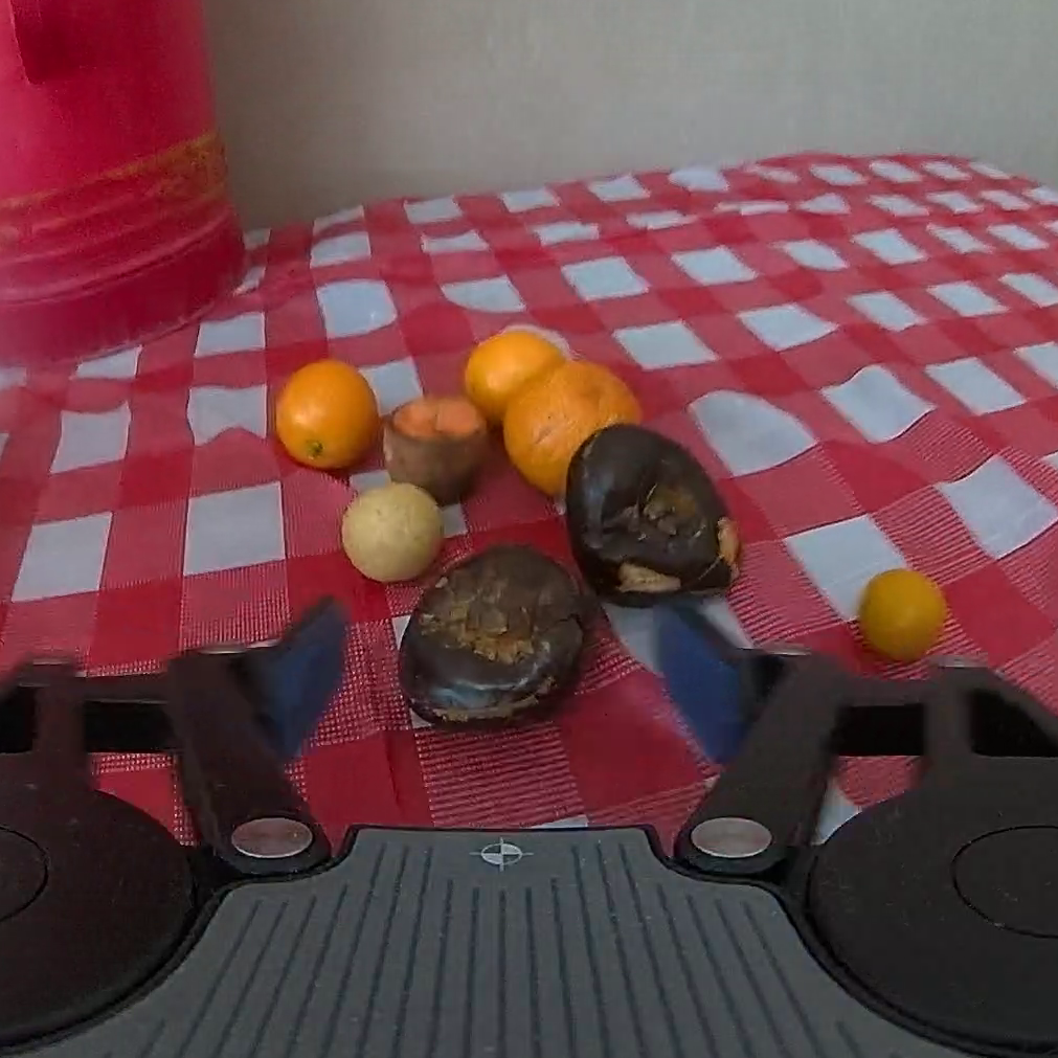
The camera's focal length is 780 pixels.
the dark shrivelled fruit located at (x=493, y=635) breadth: 4.3 cm
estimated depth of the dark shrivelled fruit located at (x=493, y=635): 15.2 cm
